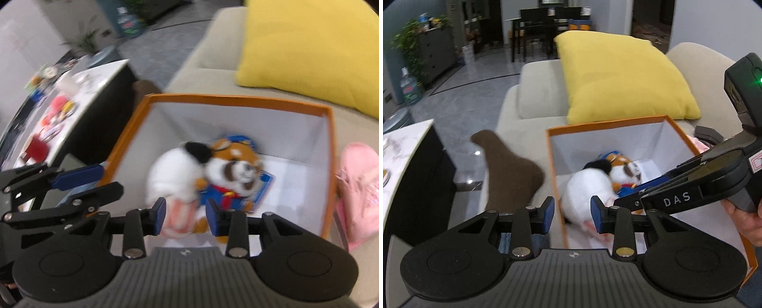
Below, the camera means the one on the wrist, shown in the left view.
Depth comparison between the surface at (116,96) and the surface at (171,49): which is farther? Farther: the surface at (171,49)
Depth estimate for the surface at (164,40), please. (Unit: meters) Depth: 1.54 metres.
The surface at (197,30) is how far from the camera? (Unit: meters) Close to 1.41 metres.
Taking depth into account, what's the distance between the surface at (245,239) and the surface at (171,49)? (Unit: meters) My estimate is 1.65 metres.
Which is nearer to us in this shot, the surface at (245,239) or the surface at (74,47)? It looks like the surface at (245,239) is nearer.
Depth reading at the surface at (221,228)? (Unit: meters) Approximately 0.09 metres.
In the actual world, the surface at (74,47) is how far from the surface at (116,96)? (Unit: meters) It comes to 1.89 metres.
